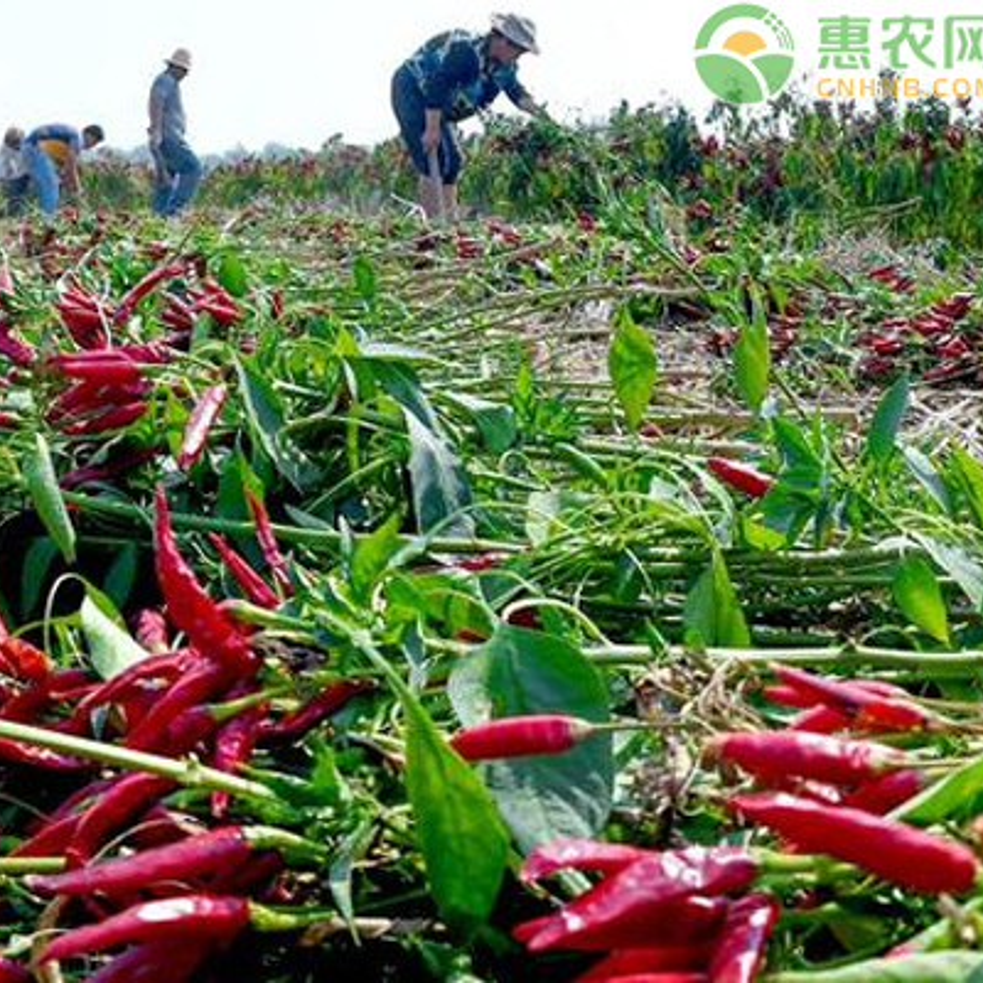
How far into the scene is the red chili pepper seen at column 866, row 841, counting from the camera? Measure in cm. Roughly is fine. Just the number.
65
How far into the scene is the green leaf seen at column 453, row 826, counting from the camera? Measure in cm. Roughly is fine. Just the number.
71
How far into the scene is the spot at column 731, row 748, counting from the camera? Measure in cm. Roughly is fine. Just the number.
69
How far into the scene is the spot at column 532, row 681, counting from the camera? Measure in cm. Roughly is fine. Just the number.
76
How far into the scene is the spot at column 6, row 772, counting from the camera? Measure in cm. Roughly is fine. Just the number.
92
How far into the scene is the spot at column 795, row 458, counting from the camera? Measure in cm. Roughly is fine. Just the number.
100
